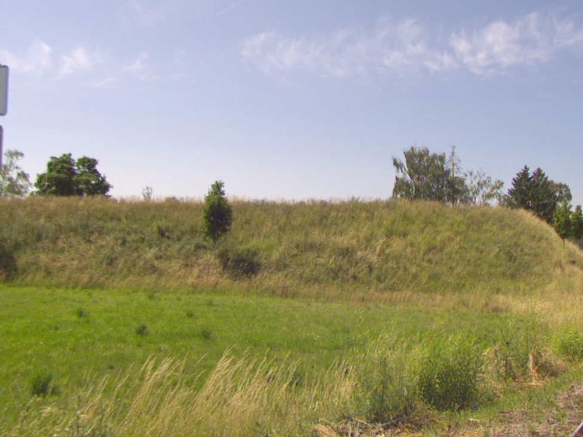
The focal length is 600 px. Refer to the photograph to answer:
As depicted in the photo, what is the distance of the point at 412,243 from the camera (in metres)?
43.2

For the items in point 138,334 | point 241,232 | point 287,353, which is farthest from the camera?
point 241,232

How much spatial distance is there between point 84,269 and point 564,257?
38340 mm

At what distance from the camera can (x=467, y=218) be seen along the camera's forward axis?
156 ft

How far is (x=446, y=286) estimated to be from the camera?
39310mm

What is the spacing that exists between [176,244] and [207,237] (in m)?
2.22

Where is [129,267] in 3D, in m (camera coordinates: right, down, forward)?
(-10.65, 3.16, 39.94)

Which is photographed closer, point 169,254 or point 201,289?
point 201,289

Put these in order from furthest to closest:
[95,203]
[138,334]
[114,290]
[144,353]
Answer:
[95,203] > [114,290] > [138,334] > [144,353]

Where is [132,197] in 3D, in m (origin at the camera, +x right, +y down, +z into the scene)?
(-12.44, -1.59, 47.57)

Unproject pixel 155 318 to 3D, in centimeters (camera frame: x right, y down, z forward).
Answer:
(-547, 391, 2422)

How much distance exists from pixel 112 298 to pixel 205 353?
1809 cm

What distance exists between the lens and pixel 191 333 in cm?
1988

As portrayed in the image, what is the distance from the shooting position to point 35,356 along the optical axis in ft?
52.2

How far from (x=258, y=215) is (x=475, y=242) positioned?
16.6 metres

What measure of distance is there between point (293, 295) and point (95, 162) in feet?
123

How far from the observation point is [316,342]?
19.1 meters

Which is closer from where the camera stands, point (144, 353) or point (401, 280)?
point (144, 353)

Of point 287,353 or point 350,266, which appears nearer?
point 287,353

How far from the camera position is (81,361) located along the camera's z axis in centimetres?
1520

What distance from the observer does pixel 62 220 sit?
1761 inches

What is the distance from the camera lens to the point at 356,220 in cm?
4513

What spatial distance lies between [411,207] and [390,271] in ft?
30.2
